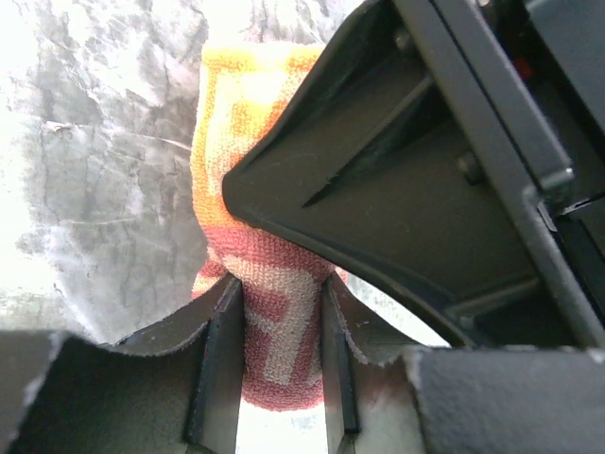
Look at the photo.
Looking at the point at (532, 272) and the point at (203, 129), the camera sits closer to the point at (532, 272).
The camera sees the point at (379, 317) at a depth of 91 millimeters.
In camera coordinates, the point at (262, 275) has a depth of 117 millimeters.
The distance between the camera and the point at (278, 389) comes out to 125 millimeters.
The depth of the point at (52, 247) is 125 millimeters.
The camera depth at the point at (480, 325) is 66 millimeters.
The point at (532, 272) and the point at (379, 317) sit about 37 millimeters from each other.
